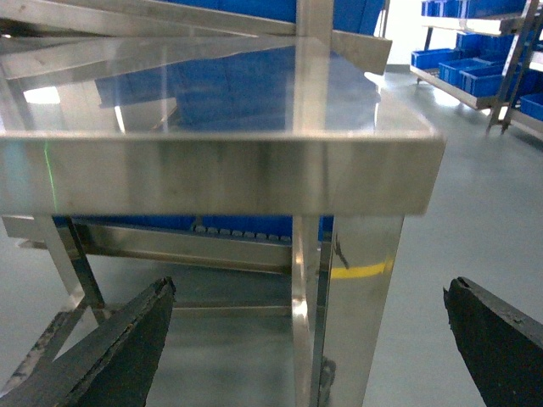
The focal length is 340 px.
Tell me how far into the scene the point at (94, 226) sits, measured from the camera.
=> 91.8 centimetres.
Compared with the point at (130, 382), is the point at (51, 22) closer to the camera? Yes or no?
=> No.
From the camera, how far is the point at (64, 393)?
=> 6.1 centimetres.
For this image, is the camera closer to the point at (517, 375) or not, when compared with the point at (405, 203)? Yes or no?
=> Yes.
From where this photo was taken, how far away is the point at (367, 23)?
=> 70.4 centimetres.
